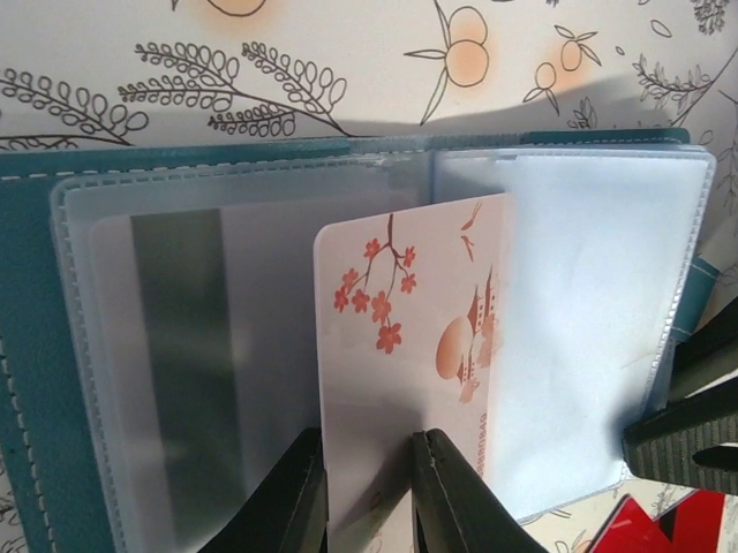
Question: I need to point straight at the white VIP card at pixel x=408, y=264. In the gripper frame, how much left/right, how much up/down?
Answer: 0.005 meters to the right and 0.037 meters up

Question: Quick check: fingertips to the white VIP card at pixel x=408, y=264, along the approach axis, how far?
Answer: 0.007 meters

